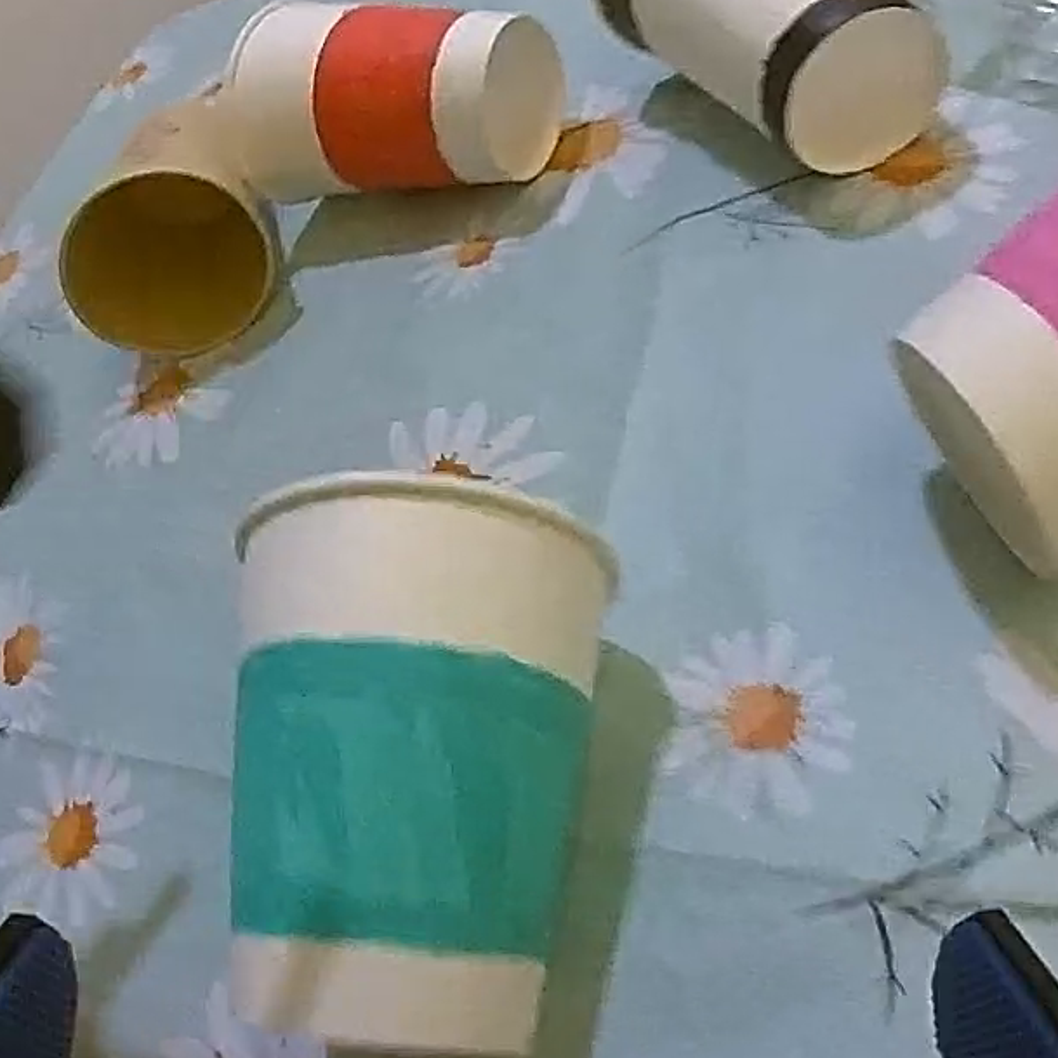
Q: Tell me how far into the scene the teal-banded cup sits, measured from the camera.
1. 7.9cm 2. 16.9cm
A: 2
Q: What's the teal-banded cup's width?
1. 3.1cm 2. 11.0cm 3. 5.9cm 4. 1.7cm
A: 3
